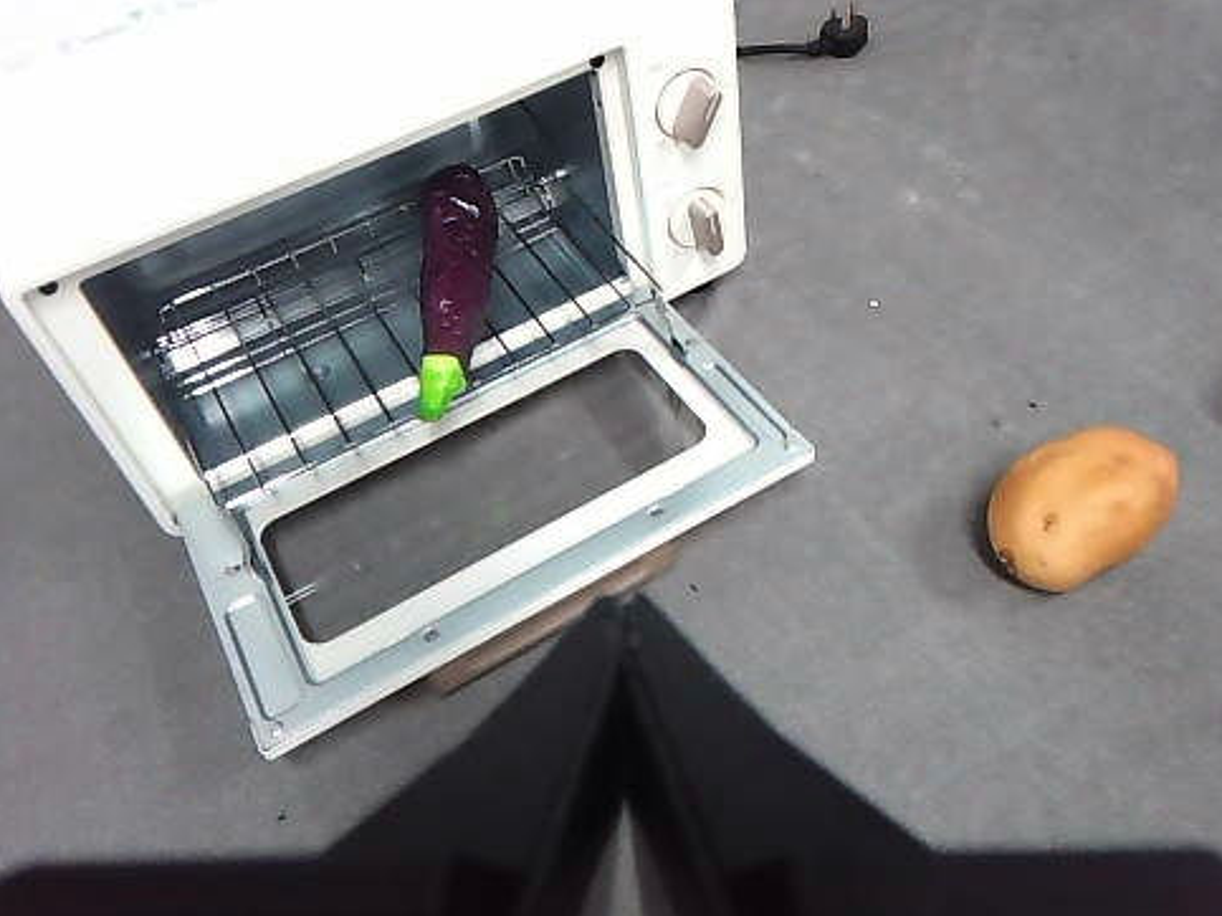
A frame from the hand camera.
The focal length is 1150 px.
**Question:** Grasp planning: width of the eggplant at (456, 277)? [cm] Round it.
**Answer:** The estimated width of the eggplant at (456, 277) is 4cm.

